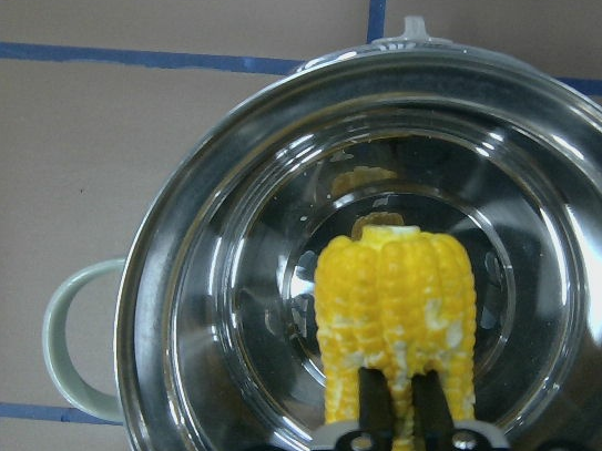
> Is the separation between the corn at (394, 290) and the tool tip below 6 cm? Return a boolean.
true
